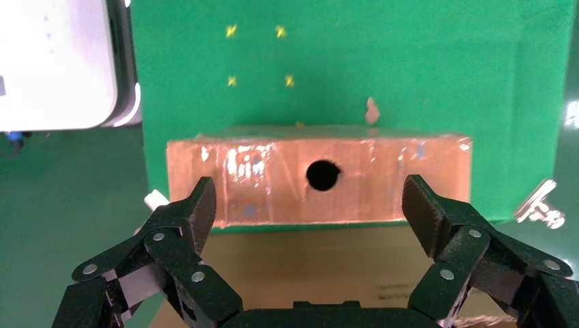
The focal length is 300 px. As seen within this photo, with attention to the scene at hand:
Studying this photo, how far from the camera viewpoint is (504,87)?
0.375 m

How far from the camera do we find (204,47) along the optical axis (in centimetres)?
36.7

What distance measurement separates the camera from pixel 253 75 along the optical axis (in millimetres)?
373

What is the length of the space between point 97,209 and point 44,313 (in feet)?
0.631

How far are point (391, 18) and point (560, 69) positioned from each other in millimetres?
224

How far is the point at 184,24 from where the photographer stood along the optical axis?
0.362 m

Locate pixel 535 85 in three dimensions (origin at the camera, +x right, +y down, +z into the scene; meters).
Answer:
(0.310, -0.105, 0.375)

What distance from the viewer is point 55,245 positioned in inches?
16.64

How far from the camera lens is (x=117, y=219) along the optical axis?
413 millimetres

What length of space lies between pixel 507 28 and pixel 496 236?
379 millimetres

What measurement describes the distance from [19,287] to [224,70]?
0.440 meters

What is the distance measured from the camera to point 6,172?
403 millimetres

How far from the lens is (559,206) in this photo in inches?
15.89

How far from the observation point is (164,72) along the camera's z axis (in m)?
0.373

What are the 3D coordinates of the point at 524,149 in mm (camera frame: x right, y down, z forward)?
(308, -24, 390)

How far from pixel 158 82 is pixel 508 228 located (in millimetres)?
509

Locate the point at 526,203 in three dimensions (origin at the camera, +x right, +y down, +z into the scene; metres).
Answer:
(0.321, 0.050, 0.402)

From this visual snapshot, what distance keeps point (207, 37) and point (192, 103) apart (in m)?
0.082
